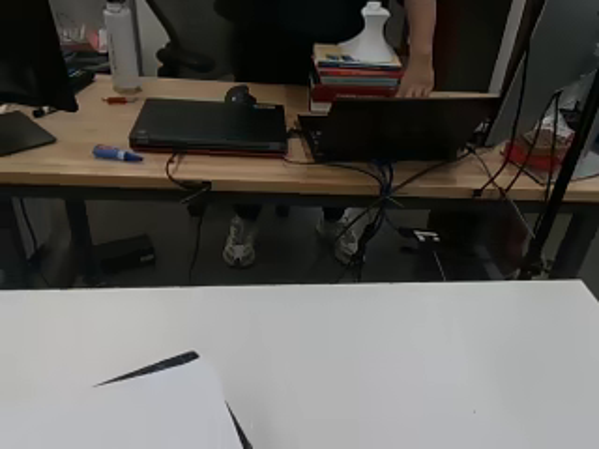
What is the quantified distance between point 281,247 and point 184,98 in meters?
0.887

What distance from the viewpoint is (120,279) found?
212.1 centimetres

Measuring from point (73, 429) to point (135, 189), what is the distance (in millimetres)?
877

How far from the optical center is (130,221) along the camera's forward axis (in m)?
2.411

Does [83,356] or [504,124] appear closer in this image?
[83,356]

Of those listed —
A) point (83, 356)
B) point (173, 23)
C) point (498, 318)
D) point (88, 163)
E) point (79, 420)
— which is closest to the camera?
point (79, 420)

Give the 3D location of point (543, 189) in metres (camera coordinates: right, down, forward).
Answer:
(0.556, -0.080, 1.318)

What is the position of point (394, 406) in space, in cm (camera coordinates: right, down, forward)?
(10.6, 21.0, 65.7)

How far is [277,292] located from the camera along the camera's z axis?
79.4 cm

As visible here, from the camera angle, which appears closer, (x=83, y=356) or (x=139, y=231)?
(x=83, y=356)

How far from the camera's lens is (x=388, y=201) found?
1.298 meters

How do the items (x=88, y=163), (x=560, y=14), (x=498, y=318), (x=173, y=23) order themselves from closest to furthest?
(x=498, y=318) → (x=560, y=14) → (x=88, y=163) → (x=173, y=23)

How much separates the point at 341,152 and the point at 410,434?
0.814 metres

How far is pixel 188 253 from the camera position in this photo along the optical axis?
7.441ft

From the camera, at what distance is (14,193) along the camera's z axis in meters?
1.261

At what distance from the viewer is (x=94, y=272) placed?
207.9 cm

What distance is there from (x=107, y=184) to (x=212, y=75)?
1044 millimetres

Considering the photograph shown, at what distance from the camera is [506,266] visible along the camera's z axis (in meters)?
2.276

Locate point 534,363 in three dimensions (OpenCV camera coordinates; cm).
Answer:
(29.4, 17.7, 72.6)

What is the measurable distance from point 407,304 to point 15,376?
1.636ft

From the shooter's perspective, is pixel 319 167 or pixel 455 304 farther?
pixel 319 167

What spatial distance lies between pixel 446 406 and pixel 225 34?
1798 millimetres

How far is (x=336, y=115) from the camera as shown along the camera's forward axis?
1180mm
